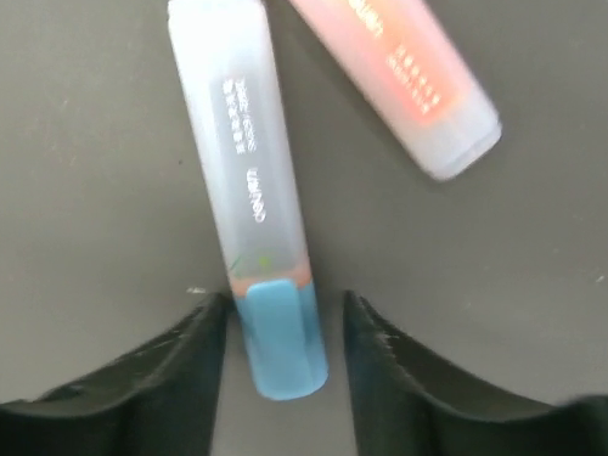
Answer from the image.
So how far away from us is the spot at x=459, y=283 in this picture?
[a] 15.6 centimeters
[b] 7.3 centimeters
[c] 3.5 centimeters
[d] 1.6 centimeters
a

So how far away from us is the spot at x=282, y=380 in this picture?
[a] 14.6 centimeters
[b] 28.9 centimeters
a

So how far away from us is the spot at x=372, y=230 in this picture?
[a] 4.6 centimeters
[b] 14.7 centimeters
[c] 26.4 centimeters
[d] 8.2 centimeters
b

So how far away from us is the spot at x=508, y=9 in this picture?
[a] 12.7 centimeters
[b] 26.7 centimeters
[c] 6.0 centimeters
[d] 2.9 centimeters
a

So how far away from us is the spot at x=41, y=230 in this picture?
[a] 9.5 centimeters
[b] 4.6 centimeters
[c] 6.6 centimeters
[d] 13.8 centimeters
d

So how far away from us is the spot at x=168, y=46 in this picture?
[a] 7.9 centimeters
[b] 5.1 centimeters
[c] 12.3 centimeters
c

